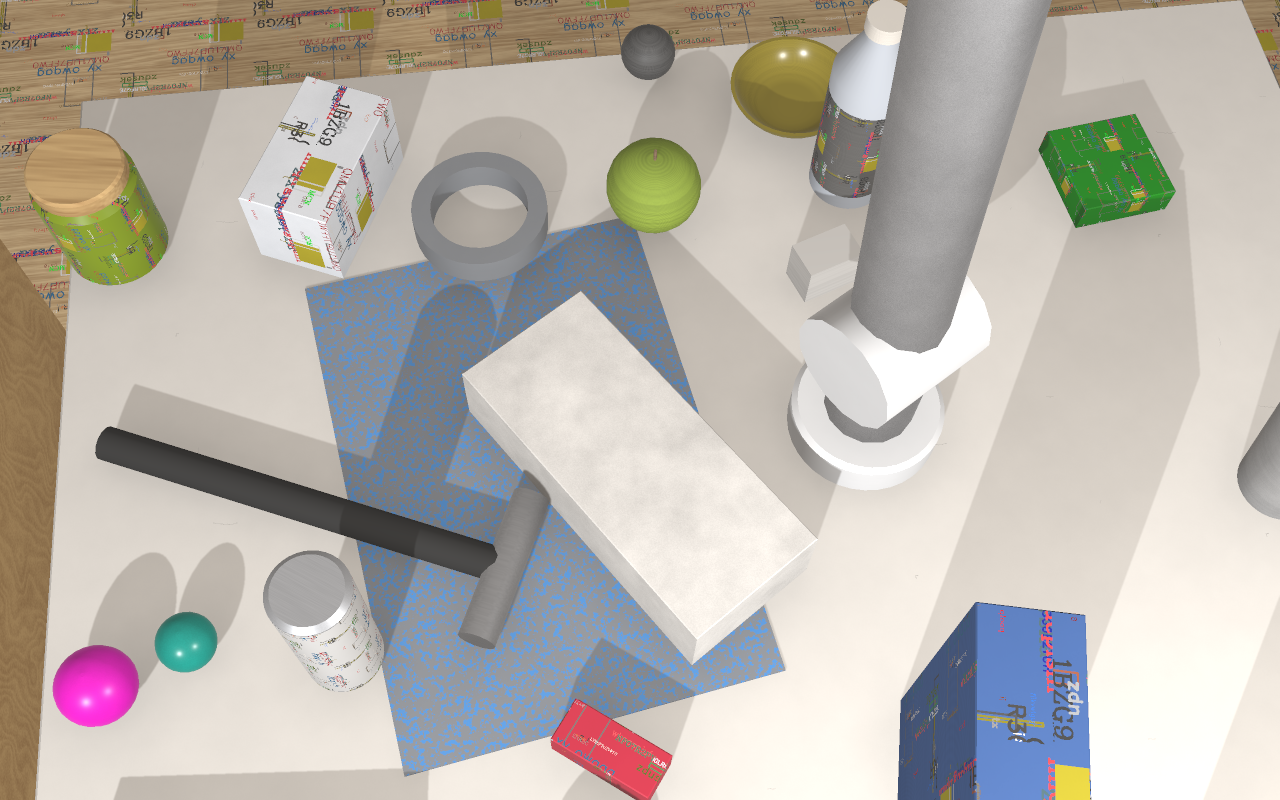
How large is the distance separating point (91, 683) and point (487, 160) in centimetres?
48.5

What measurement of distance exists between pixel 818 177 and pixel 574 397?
292mm

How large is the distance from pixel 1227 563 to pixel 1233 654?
67 mm

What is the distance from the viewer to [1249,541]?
0.973 meters

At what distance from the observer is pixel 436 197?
1071 millimetres

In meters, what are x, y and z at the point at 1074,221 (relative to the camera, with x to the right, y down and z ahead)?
(0.349, -0.143, 1.090)

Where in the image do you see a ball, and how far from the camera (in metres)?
(648, 52), 1.112 metres

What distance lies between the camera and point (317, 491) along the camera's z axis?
95.0 cm

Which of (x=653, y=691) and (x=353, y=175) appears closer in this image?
(x=653, y=691)

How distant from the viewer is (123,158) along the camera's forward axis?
97.4cm

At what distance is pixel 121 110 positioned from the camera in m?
1.123

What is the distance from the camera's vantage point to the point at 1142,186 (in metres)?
1.079

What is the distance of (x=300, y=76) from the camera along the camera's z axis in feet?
6.636

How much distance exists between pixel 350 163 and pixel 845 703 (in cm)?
52.8

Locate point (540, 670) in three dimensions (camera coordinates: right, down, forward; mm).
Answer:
(-67, 183, 917)

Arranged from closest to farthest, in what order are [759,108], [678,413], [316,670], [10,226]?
[316,670]
[678,413]
[759,108]
[10,226]

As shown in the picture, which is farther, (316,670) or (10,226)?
(10,226)

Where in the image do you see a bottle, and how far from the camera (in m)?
(857,110), 0.989 m

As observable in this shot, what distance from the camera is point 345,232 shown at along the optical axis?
103.0 centimetres
